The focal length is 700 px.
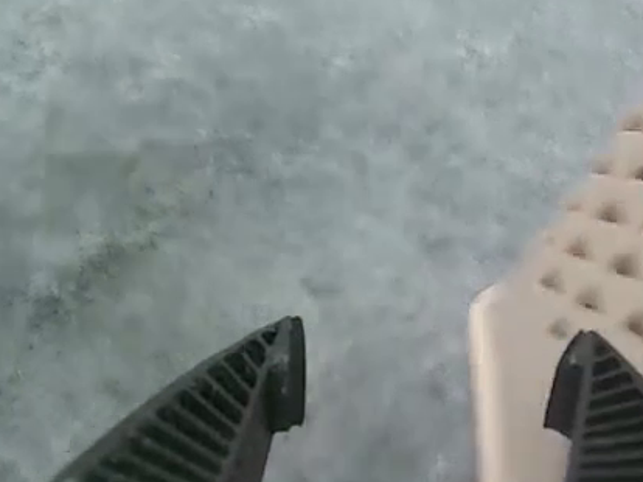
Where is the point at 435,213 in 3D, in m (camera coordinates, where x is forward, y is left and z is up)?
(0.236, -0.038, 0.009)

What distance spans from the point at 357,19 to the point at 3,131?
0.14m

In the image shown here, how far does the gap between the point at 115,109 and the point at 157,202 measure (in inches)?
1.62

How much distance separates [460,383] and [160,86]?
0.14 m

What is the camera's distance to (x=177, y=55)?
0.837 feet

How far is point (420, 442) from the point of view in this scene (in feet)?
0.64

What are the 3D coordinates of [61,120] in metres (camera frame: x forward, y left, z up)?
(0.232, 0.085, 0.040)

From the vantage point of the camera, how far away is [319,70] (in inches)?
10.28

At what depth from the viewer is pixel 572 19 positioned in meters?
0.31

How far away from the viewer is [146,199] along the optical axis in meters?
0.22

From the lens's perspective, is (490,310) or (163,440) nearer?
(163,440)

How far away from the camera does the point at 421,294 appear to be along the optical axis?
21.8cm

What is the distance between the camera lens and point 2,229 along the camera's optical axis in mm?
208

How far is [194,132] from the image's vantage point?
0.24 meters

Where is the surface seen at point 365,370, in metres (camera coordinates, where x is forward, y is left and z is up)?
(0.202, -0.013, -0.037)

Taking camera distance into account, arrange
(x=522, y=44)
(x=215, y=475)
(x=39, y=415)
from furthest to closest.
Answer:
1. (x=522, y=44)
2. (x=39, y=415)
3. (x=215, y=475)

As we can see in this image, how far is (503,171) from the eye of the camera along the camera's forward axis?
25.2 cm

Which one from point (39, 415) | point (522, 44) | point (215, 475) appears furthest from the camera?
point (522, 44)

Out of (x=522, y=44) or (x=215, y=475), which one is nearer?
(x=215, y=475)

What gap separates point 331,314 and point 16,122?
0.392 feet

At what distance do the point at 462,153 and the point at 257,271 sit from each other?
91 millimetres

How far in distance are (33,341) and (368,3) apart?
185 mm

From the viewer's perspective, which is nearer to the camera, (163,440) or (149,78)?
(163,440)
